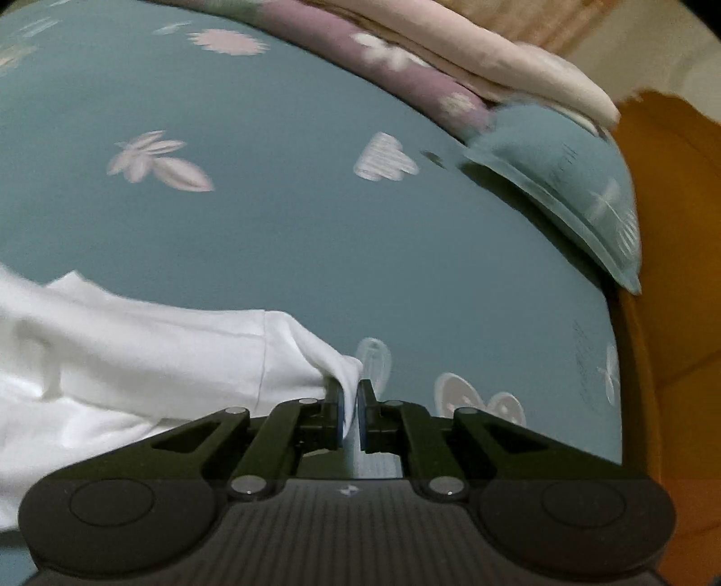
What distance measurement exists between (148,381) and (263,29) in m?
0.698

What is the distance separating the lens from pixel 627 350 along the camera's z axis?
0.419m

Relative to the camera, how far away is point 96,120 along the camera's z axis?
220mm

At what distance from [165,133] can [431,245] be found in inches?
11.15

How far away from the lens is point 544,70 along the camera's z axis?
40.6cm

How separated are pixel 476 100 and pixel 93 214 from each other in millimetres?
604

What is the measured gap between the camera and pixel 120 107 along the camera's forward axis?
0.785 ft

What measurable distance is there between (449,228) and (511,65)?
390 millimetres

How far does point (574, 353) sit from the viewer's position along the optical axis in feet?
1.166

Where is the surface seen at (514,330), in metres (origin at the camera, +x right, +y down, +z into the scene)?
(0.167, 0.020, 0.317)

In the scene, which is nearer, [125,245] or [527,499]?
[527,499]

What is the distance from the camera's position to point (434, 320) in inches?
10.78

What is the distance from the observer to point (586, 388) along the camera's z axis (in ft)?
1.099

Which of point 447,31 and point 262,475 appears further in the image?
point 447,31

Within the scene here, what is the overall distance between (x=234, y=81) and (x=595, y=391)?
0.616m

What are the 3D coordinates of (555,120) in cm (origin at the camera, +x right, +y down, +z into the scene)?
(34.7, -32.5, 42.7)

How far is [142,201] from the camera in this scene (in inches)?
8.12

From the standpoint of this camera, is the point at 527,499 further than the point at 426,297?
No

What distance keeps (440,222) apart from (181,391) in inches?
12.07

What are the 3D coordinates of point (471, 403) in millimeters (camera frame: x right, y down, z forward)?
(94, 74, 249)

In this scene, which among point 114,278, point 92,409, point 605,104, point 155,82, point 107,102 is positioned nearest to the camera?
point 92,409

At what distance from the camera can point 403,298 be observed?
10.64 inches

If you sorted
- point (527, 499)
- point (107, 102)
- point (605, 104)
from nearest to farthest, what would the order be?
1. point (527, 499)
2. point (107, 102)
3. point (605, 104)
